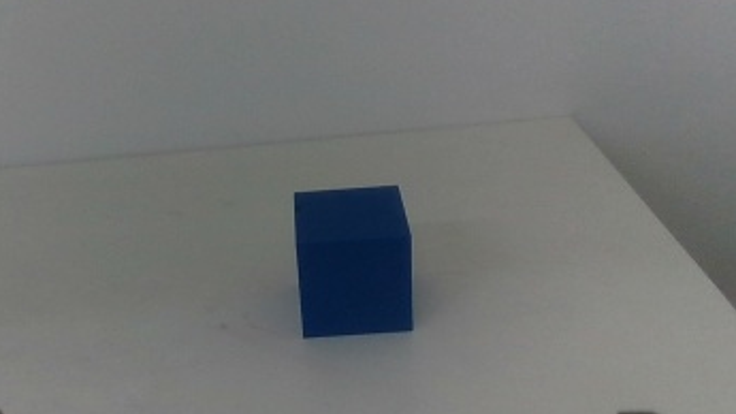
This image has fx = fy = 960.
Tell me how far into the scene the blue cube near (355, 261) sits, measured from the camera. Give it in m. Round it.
The camera is 0.43 m from the blue cube near (355, 261).
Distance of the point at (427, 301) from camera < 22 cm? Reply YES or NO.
NO.
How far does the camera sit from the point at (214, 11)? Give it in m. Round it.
The camera is 0.62 m from the point at (214, 11).
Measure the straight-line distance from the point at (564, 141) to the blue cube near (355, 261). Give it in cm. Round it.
Just about 27 cm.
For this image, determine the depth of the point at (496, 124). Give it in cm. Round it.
I'd estimate 69 cm.
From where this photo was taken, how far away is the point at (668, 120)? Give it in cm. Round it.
Its depth is about 71 cm.
